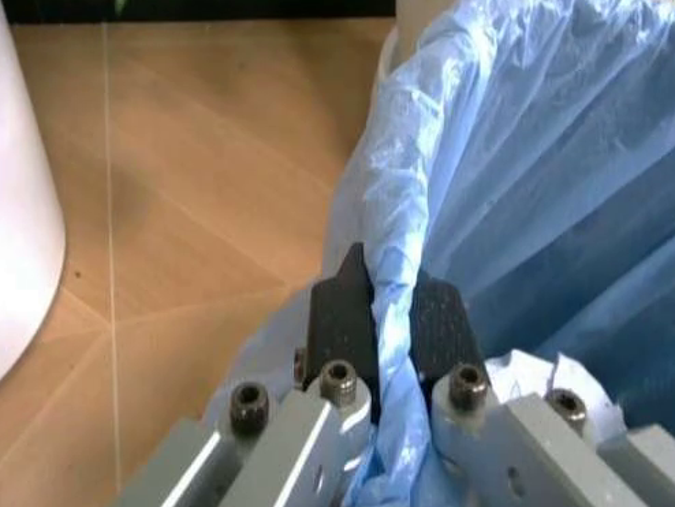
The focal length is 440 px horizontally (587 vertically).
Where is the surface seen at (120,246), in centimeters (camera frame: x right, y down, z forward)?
(-26.0, -0.6, 53.1)

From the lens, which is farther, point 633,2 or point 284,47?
point 284,47

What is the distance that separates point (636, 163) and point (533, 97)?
0.058m

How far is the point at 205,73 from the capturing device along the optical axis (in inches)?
28.05

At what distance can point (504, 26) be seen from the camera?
0.471ft

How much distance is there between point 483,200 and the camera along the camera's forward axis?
191 millimetres

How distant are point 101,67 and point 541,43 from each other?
691 millimetres

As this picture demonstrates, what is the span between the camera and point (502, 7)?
0.143 metres

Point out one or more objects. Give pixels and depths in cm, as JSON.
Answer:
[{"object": "liner", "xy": [384, 330], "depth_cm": 9.9}]

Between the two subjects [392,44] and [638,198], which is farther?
[392,44]

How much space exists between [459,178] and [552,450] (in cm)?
11.7

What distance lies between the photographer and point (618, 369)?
0.235m

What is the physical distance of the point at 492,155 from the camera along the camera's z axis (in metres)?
0.177

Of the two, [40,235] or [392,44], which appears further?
[392,44]

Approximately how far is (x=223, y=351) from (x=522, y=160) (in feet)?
1.260

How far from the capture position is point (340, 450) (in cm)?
8.7

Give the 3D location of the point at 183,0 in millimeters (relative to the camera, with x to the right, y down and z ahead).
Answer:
(-257, -317, 749)

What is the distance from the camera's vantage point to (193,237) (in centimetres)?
55.7
